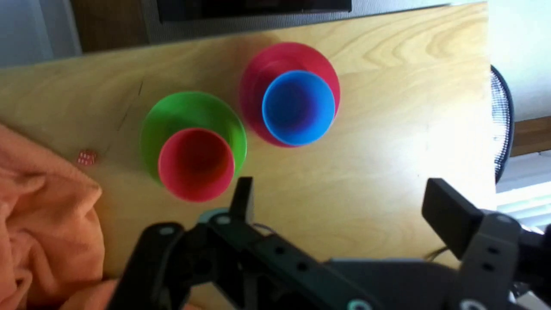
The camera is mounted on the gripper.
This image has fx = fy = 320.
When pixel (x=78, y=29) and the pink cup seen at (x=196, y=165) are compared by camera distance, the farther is pixel (x=78, y=29).
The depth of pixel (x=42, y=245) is thirty-seven centimetres.
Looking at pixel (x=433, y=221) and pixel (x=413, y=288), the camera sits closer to pixel (x=413, y=288).
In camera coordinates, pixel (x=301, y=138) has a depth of thirty-eight centimetres.
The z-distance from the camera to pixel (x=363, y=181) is forty-four centimetres.
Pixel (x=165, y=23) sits one hundred nine centimetres from the camera.
